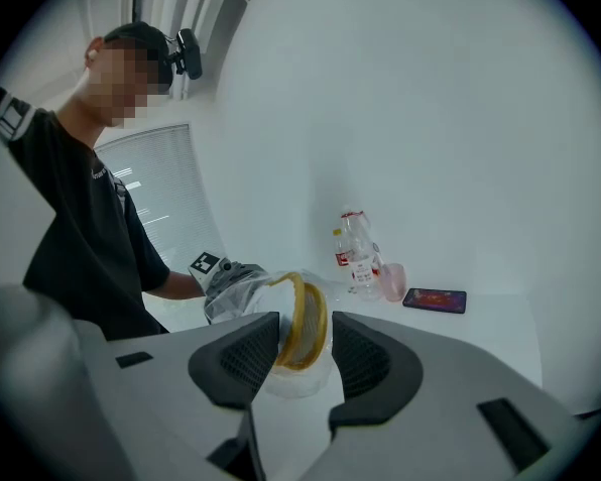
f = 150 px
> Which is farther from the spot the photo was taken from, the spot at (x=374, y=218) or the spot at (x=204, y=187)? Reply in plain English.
Out of the spot at (x=374, y=218) and the spot at (x=204, y=187), the one further from the camera is the spot at (x=204, y=187).
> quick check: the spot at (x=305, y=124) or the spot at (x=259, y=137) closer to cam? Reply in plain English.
Of the spot at (x=305, y=124) and the spot at (x=259, y=137), the camera is closer to the spot at (x=305, y=124).
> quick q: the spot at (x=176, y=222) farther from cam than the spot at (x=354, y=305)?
Yes.
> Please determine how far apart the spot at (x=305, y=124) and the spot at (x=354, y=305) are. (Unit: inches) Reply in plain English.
distance from the spot at (x=305, y=124) to the spot at (x=354, y=305) is roughly 26.1 inches
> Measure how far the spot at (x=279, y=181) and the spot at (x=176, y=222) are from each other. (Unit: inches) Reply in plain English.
The distance of the spot at (x=279, y=181) from the spot at (x=176, y=222) is about 42.7 inches.
